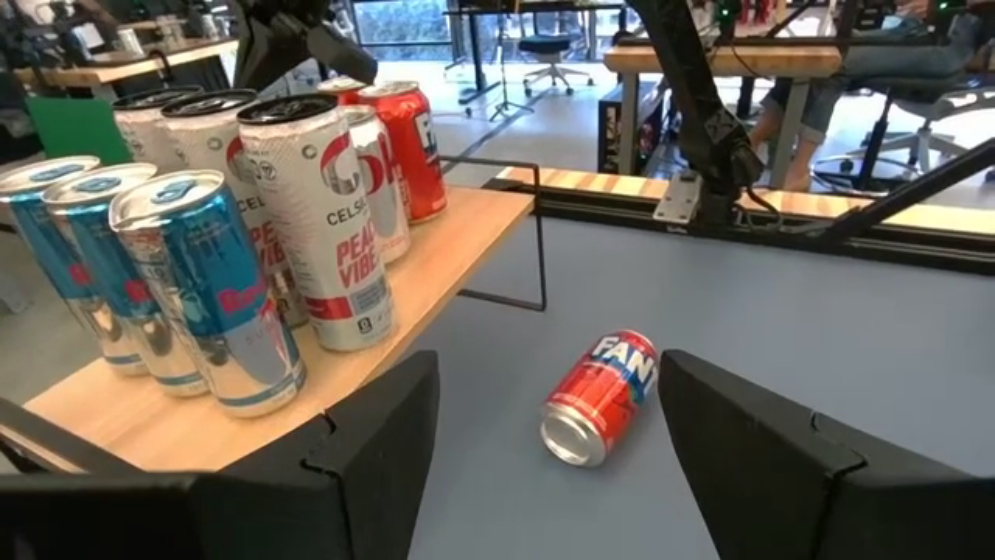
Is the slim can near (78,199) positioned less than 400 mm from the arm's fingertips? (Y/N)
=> Y.
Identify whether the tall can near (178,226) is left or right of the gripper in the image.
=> Left.
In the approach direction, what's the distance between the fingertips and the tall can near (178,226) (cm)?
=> Approximately 11.6 cm.
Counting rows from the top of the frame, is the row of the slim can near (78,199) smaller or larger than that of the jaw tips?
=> Smaller.
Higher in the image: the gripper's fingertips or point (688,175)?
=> Point (688,175).
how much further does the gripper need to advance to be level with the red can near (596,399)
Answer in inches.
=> Approximately 9.5 in.
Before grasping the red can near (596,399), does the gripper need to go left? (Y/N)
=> N.
